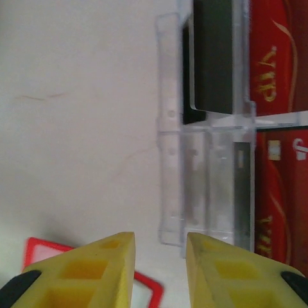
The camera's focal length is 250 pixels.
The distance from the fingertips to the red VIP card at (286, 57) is 11 centimeters.
